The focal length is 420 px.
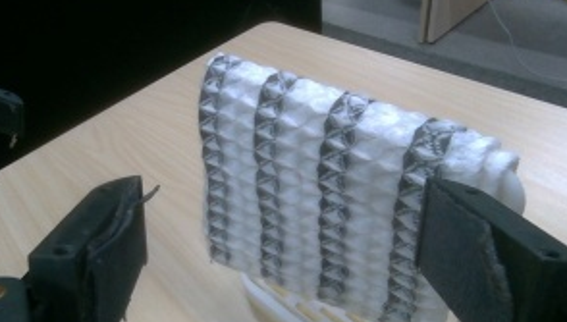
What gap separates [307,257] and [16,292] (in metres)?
0.17

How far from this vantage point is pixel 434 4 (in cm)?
166.7

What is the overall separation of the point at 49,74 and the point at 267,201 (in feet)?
3.62

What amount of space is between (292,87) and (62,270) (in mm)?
135

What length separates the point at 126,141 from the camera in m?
0.49

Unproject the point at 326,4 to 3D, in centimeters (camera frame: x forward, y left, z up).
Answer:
(219.2, -21.5, 79.6)

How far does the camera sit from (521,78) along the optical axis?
1553mm

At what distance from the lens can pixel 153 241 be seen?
1.239 feet

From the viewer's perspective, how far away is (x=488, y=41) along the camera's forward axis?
174.7cm

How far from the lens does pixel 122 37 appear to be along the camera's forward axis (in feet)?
3.95

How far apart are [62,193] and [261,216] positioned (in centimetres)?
31.8

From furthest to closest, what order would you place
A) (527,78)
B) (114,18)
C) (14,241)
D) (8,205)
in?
1. (527,78)
2. (114,18)
3. (8,205)
4. (14,241)

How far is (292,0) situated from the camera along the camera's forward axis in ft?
4.71

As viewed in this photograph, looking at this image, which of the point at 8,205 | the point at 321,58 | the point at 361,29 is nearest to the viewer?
the point at 8,205

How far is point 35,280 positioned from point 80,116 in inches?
50.92

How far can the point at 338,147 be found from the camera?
17.0 cm

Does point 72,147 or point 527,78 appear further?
point 527,78

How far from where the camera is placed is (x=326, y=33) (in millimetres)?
1965

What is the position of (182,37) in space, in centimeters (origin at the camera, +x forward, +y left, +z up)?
(136.7, 33.5, 40.6)

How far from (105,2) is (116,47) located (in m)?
0.13

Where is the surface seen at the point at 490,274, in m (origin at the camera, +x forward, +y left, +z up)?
(0.076, -0.036, -0.020)

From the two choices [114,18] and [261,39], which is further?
[114,18]

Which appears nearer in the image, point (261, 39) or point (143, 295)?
point (143, 295)
